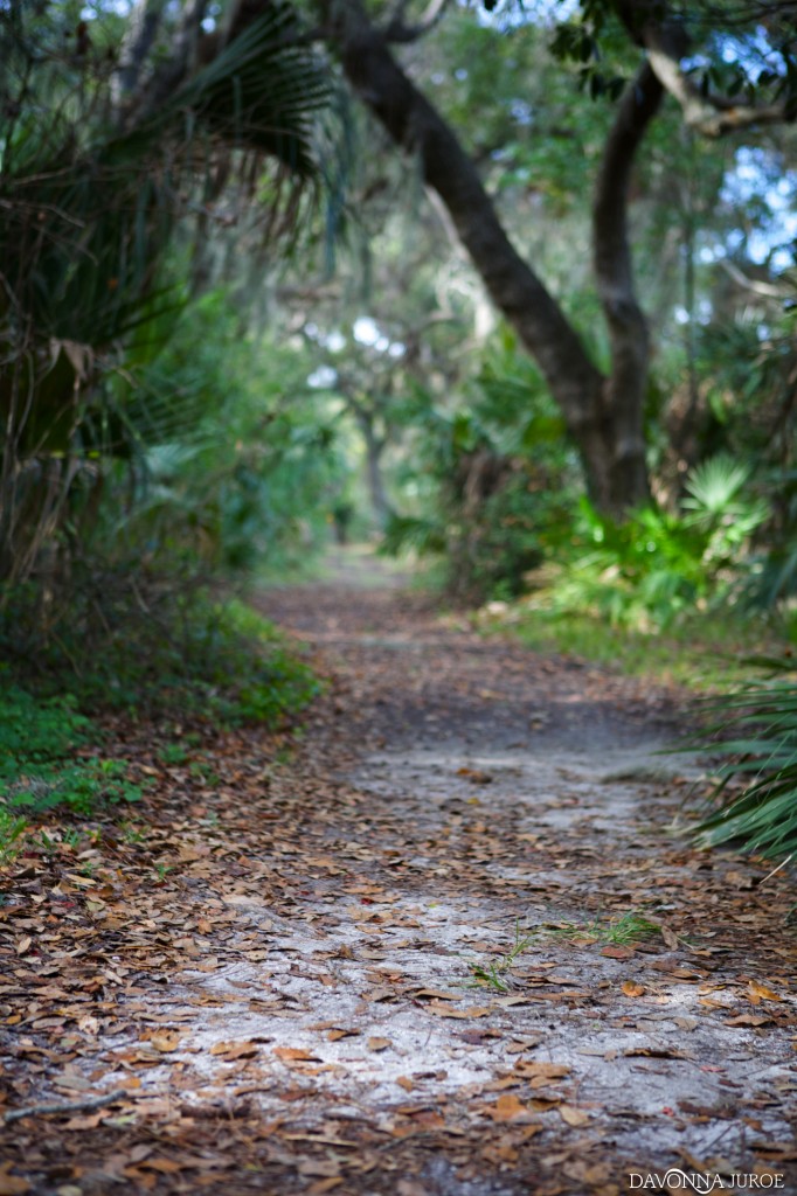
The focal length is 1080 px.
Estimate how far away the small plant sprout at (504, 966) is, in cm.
326.2
